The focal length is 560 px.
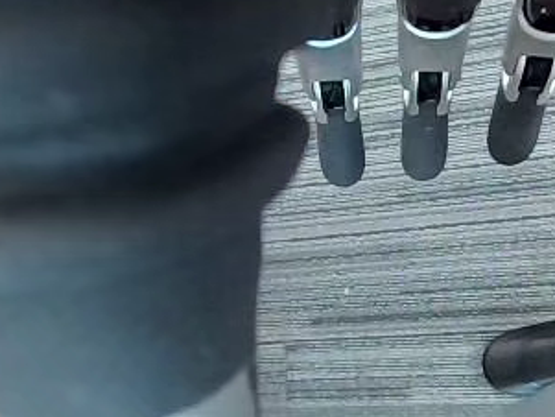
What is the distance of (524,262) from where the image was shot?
547 mm

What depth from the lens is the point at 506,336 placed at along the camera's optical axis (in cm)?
52.5

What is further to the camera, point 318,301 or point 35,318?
point 318,301

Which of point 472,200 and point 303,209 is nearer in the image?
point 472,200

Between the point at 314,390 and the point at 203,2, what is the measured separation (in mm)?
602

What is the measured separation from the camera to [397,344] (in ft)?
1.900

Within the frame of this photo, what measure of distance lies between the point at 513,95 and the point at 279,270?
511 mm

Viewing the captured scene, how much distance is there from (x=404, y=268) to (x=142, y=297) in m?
0.568

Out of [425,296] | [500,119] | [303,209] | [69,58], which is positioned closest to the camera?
[69,58]

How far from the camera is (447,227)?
0.587 metres

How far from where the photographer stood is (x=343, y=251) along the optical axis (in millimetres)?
628

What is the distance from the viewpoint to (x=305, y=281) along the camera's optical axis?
63.9 cm

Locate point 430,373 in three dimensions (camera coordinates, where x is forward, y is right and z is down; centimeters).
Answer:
(55.8, 16.0, 17.3)

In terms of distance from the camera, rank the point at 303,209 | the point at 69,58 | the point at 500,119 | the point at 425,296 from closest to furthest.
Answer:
the point at 69,58
the point at 500,119
the point at 425,296
the point at 303,209

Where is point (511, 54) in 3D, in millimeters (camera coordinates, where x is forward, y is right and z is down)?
(144, 60, -40)

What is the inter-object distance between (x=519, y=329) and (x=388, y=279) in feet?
0.488

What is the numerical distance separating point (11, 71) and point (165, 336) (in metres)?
0.024

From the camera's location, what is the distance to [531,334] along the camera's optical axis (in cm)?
50.2

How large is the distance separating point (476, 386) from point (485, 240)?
0.505 feet

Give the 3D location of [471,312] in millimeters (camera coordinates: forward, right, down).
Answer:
(556, 202, 107)

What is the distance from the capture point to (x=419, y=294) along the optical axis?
0.582 metres

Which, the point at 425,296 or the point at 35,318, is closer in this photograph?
the point at 35,318

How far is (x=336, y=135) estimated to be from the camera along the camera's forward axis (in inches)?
6.70
